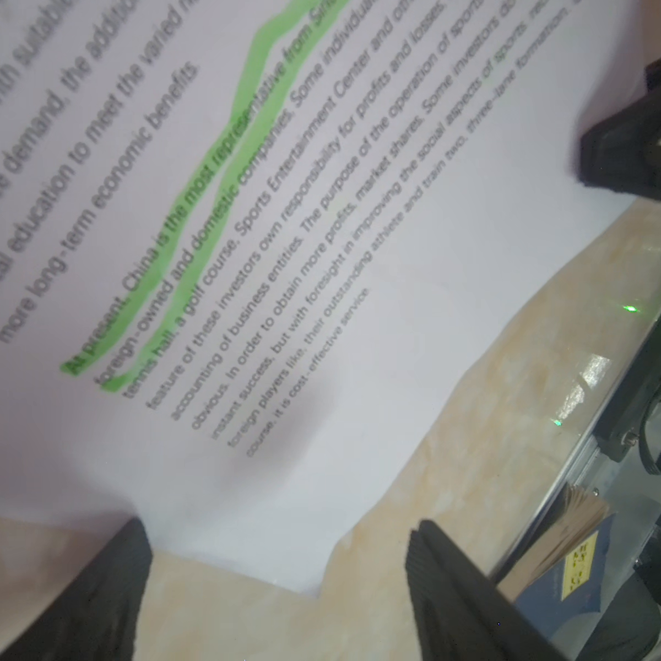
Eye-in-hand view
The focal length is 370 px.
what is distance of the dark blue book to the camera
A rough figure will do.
The dark blue book appears at a camera distance of 0.30 metres.
